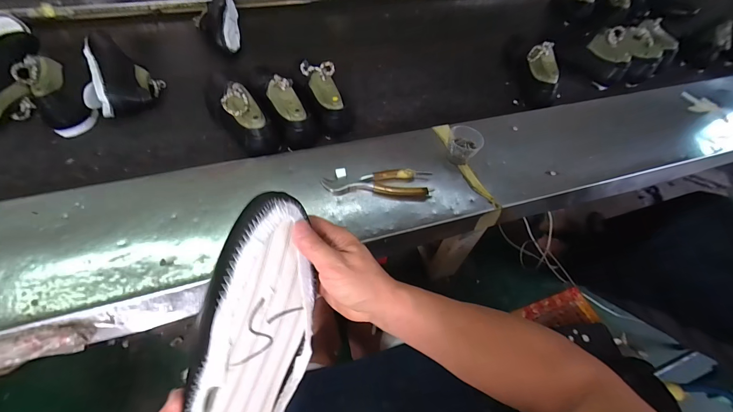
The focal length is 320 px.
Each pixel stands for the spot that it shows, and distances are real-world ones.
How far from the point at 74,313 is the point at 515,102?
0.968 m

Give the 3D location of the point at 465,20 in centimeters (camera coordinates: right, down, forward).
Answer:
(33.1, -62.4, 106.6)

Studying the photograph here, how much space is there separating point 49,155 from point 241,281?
2.125 ft

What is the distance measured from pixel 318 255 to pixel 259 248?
53 millimetres

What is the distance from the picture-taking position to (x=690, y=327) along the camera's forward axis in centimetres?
76.3

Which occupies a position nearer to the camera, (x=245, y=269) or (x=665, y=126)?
(x=245, y=269)

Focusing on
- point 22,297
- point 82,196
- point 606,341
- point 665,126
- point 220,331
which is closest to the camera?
point 220,331

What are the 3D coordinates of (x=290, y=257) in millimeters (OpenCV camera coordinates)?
(-73, 50, 306)

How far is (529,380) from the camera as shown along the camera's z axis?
28.9 centimetres

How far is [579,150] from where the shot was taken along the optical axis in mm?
668

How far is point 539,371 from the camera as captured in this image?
28.9cm

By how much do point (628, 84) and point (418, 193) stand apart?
2.673 feet

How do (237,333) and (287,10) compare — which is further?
(287,10)

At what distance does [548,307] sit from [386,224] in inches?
18.63

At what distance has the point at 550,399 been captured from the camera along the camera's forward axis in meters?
0.281

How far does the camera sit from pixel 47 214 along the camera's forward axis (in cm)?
49.7

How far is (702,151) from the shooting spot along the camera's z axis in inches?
28.31

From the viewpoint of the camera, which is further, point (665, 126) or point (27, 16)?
point (27, 16)

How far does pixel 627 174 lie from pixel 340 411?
0.726 meters

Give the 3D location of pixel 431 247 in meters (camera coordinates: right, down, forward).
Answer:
(0.245, 0.156, 1.201)

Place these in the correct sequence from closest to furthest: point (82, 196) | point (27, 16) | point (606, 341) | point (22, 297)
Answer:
point (22, 297), point (82, 196), point (606, 341), point (27, 16)

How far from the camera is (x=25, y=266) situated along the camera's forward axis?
453mm

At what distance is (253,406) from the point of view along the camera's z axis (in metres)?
0.309
